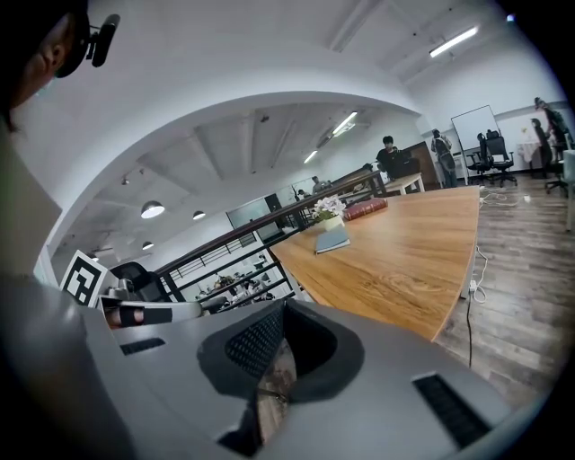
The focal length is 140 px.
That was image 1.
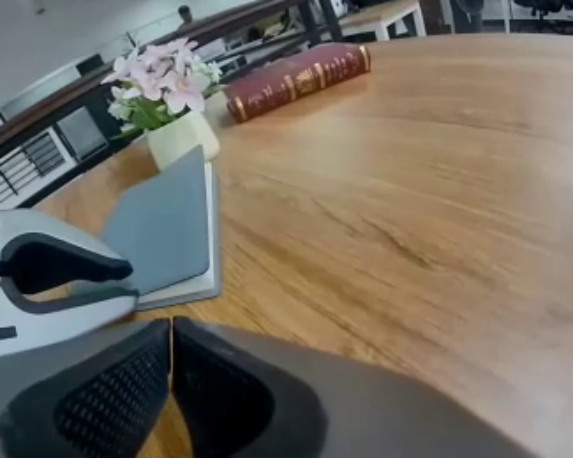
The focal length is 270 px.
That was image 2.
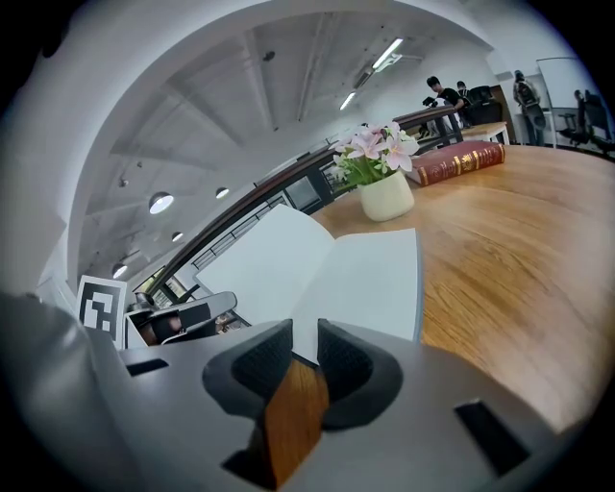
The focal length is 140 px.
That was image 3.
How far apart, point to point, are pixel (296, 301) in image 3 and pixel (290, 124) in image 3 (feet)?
A straight line from pixel (296, 301) in image 3 to pixel (290, 124) in image 3 would be 19.3 ft long.
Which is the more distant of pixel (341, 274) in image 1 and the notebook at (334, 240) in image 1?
Of pixel (341, 274) in image 1 and the notebook at (334, 240) in image 1, the one sitting further away is the notebook at (334, 240) in image 1.
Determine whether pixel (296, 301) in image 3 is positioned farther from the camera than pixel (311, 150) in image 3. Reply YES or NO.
NO
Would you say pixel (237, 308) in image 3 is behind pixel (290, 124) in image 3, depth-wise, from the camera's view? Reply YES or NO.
NO
